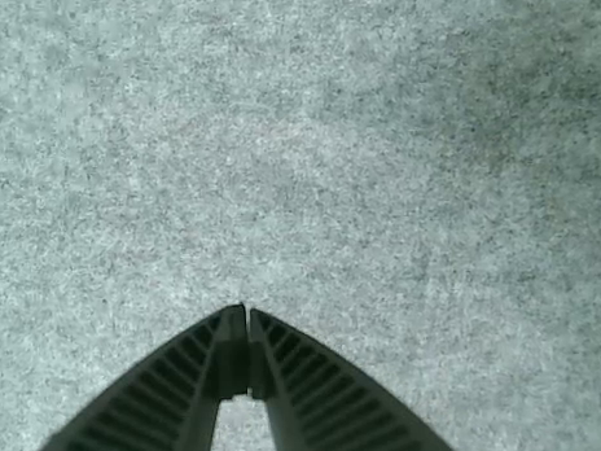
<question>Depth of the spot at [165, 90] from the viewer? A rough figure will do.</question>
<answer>27 cm</answer>
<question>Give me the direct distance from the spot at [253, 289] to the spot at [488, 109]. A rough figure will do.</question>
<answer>13 cm</answer>
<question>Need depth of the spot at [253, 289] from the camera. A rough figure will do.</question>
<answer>27 cm</answer>
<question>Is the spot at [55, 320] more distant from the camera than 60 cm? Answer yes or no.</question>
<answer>no</answer>
